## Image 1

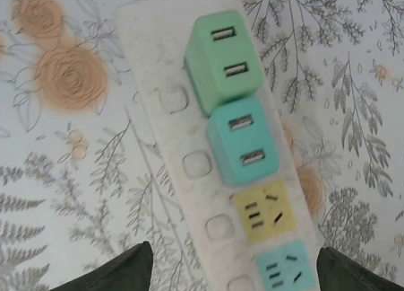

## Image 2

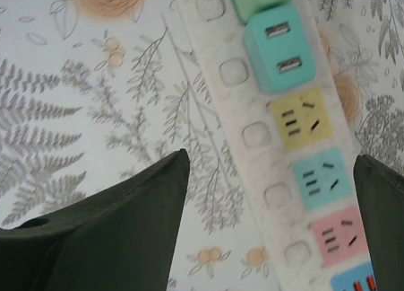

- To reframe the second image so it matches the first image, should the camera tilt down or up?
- up
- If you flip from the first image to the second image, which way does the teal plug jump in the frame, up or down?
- up
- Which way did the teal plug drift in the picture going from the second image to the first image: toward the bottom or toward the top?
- toward the bottom
